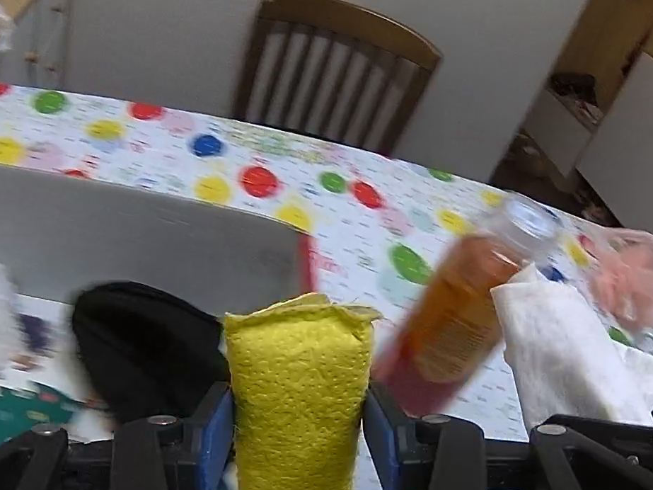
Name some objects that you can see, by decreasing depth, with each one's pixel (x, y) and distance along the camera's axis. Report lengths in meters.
- wooden cabinet: [559, 133], 2.701 m
- black cloth: [145, 350], 0.244 m

